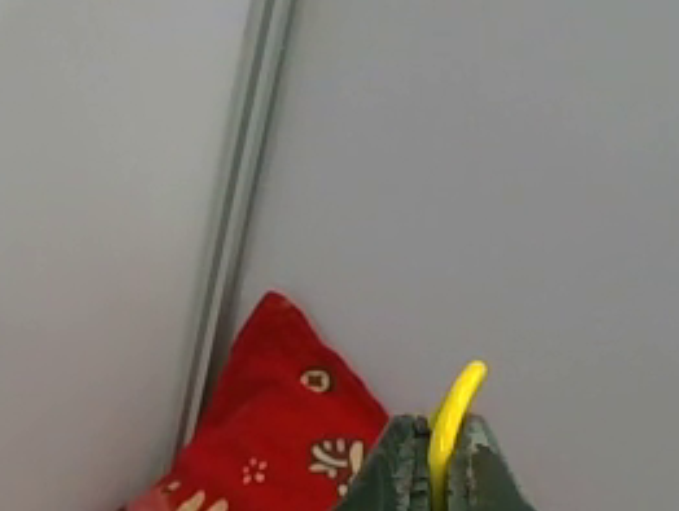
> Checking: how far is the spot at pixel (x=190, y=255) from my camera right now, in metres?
0.95 metres
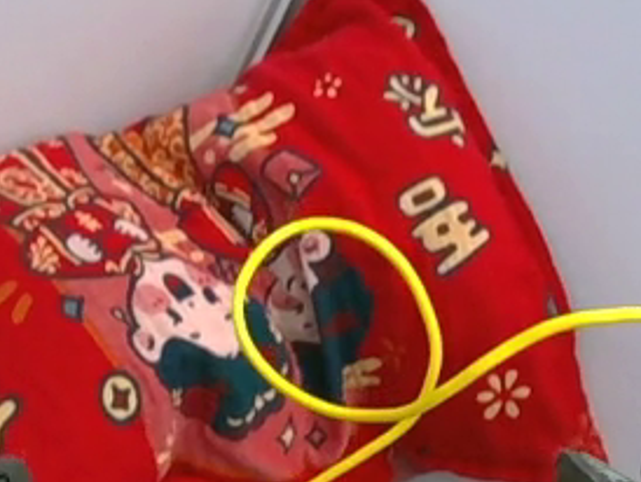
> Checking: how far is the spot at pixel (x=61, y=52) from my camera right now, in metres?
0.77 metres
